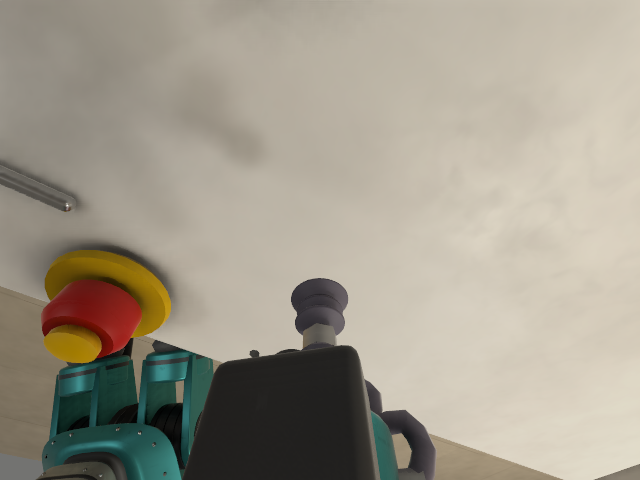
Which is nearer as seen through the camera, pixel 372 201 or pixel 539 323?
pixel 372 201

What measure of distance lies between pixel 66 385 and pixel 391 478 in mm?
729

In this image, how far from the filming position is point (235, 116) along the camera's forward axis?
17.4cm

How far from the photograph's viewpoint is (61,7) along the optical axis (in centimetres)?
14.6

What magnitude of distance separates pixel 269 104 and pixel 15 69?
5.22 inches

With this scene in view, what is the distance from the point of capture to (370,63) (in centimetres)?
16.0

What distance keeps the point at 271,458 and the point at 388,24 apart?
17.9 cm

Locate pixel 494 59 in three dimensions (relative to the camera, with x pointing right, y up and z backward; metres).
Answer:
(0.091, 0.094, -0.159)

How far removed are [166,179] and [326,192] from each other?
0.338 feet

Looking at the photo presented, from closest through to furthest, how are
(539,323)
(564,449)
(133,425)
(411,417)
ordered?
1. (411,417)
2. (539,323)
3. (564,449)
4. (133,425)

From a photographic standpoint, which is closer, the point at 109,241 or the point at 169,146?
the point at 169,146

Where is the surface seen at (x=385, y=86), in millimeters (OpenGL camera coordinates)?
(36, 84, -166)

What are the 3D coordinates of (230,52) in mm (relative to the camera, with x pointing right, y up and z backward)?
(-46, 96, -156)

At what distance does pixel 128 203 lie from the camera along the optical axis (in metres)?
0.204

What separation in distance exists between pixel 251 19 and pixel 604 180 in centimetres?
23.4

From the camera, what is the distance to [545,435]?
0.398 m

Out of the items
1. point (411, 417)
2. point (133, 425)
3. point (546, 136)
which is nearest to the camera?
point (411, 417)

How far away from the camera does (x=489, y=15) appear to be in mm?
149

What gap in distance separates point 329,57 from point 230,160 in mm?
81

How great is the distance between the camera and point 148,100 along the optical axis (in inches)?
6.64

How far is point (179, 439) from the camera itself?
20.48 inches

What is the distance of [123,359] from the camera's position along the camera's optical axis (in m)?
0.629
